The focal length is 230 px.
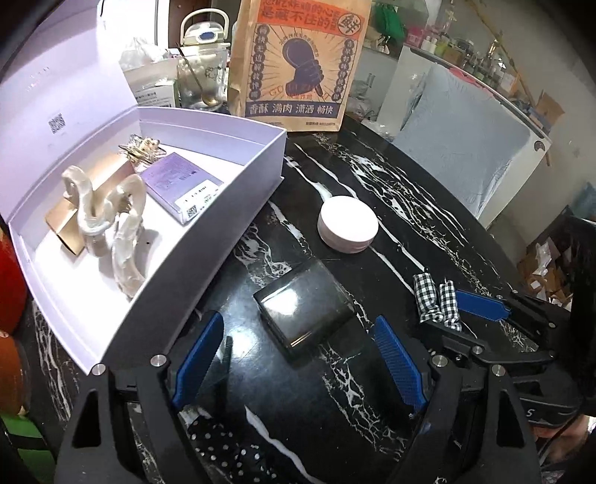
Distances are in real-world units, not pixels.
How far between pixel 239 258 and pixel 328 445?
146 mm

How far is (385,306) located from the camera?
6.44 inches

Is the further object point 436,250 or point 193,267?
point 436,250

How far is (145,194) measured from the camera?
13.6cm

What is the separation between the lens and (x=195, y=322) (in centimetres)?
13.6

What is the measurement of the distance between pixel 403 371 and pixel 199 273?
0.405ft

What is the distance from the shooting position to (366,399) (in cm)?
12.3

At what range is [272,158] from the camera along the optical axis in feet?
0.576

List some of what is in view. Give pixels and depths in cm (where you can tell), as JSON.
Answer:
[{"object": "brown paper bag", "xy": [298, 63], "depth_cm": 20.3}, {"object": "open lilac box", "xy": [209, 231], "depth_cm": 12.7}, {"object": "purple card box", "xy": [183, 184], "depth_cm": 17.7}, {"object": "round pink compact", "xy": [348, 224], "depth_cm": 17.5}, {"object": "polka-dot scrunchie", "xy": [227, 454]}, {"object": "black square case", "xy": [307, 309], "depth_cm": 11.8}]

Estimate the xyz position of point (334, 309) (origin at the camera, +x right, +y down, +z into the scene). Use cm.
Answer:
(2.0, 3.1, 12.0)

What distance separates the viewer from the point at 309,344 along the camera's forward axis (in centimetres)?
11.3

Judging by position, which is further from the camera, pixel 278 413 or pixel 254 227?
pixel 254 227

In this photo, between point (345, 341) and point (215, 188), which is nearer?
point (345, 341)

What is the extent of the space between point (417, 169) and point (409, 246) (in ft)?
0.559

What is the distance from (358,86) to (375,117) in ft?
1.407

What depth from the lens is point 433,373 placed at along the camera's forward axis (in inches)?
2.52

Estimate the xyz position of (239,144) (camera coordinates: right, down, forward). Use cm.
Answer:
(-5.7, -10.7, 20.5)

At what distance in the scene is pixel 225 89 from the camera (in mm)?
326
